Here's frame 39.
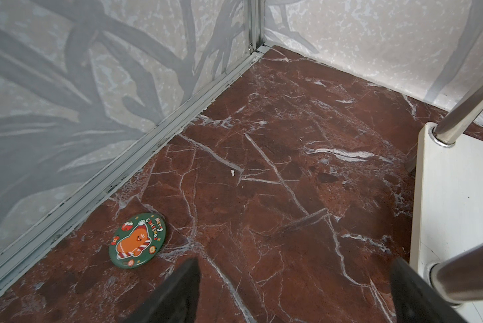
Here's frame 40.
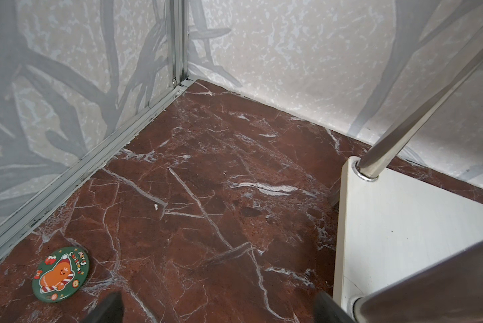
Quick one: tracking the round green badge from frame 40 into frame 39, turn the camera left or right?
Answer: Right.
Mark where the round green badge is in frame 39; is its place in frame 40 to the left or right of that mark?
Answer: Left.
